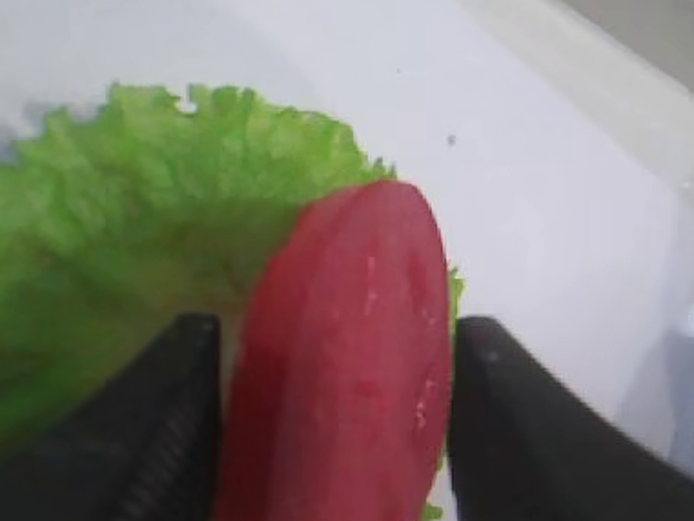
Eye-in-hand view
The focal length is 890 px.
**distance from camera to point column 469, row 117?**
22.3cm

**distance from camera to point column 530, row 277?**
23.3cm

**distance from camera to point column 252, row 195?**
16.8cm

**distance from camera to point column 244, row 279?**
16.9cm

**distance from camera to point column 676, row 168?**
26.3cm

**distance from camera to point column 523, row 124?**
23.2cm

